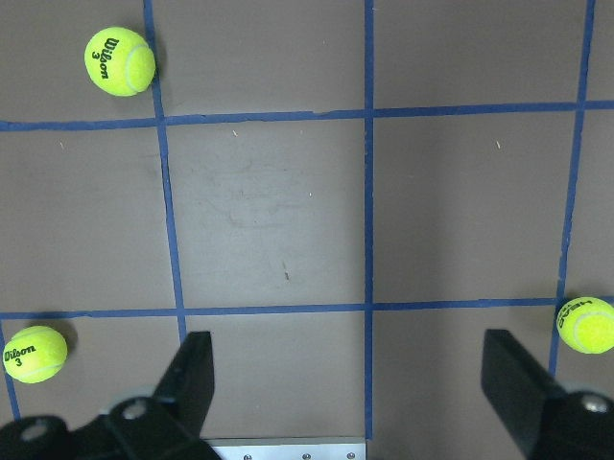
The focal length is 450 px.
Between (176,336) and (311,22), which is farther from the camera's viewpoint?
(176,336)

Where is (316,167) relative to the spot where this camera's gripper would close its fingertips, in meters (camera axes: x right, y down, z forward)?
(-0.010, -0.110, 0.364)

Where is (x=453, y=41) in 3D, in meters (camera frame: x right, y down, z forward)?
(0.151, -0.205, 0.490)

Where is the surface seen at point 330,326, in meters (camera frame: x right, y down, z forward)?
(0.020, 0.125, 0.572)

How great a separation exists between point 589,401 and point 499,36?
0.483 meters

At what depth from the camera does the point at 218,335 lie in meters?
0.576

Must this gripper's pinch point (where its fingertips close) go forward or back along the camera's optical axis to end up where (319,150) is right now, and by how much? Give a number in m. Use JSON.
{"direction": "forward", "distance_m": 0.360}

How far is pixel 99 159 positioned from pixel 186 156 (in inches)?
4.02

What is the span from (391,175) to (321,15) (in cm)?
19.2

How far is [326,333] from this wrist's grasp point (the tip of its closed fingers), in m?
0.426

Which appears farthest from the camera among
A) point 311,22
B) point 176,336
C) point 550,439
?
point 176,336

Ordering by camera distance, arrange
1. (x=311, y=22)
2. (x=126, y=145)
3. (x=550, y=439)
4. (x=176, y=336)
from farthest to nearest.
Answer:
(x=176, y=336) > (x=126, y=145) > (x=311, y=22) > (x=550, y=439)

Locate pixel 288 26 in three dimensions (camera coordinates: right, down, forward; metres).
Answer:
(-0.029, -0.220, 0.486)

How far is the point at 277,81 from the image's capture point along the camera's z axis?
500 mm

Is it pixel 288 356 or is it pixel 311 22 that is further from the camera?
pixel 288 356

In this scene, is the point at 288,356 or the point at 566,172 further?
the point at 288,356

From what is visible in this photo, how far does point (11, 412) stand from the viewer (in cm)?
60.4

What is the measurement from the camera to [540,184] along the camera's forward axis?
1.731ft

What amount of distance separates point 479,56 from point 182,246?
406 mm

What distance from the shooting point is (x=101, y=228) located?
542mm

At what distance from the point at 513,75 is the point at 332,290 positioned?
32.5 cm

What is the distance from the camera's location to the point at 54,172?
525 millimetres

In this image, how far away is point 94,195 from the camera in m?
0.532

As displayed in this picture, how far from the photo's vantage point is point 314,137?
1.690 ft

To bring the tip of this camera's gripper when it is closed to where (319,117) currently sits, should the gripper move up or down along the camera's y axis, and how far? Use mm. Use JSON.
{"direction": "up", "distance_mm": 165}

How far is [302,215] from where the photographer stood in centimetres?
53.7

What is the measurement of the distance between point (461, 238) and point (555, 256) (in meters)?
0.119
